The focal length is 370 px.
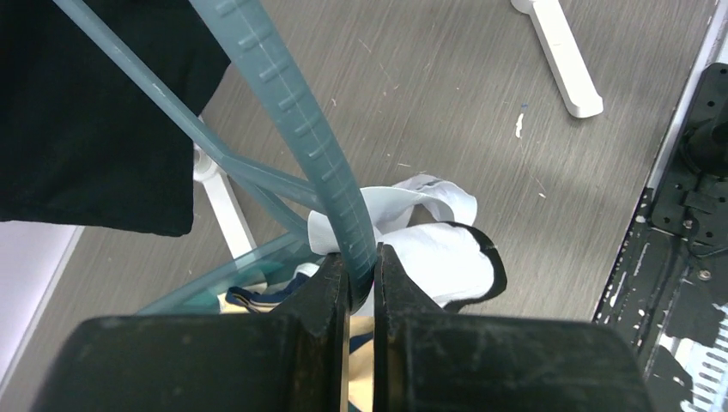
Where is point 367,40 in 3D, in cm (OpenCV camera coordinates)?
(0.6, -23.8, 52.5)

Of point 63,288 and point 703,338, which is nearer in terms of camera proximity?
point 703,338

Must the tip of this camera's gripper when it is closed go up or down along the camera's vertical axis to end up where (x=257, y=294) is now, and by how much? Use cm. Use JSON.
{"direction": "down", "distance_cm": 8.2}

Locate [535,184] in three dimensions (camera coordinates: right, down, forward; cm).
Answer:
(20.6, -2.9, 44.4)

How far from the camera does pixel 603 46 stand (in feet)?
1.481

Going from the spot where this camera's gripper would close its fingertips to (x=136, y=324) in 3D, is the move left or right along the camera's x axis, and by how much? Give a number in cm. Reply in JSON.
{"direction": "left", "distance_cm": 1.8}

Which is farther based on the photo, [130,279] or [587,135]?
[130,279]

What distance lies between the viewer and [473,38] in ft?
1.610

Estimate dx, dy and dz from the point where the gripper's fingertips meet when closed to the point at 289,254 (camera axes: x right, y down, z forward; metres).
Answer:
(-0.085, 0.037, 0.291)

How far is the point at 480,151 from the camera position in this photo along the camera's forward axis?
18.32 inches

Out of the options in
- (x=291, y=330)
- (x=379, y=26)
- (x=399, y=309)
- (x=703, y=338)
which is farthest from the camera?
(x=379, y=26)

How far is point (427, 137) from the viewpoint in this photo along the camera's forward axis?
483 millimetres

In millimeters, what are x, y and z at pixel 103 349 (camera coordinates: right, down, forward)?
(-23, 12, 32)

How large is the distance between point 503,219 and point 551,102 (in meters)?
0.157

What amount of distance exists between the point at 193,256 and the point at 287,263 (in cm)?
16.9

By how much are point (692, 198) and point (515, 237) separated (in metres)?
0.182

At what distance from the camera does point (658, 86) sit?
1.414 feet

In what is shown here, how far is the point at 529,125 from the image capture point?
457 millimetres

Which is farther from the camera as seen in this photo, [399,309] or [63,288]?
[63,288]

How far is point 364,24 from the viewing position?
0.530 meters

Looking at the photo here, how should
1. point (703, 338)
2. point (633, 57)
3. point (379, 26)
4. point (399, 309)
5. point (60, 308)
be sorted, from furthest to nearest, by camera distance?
point (60, 308) → point (379, 26) → point (633, 57) → point (703, 338) → point (399, 309)

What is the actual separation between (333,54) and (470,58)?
191 millimetres

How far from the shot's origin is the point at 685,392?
0.372 m

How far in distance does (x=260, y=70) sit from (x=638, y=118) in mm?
499

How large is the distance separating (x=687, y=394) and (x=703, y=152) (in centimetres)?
24.6

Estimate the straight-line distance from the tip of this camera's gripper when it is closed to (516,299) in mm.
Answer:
344

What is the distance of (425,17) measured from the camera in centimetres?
51.1
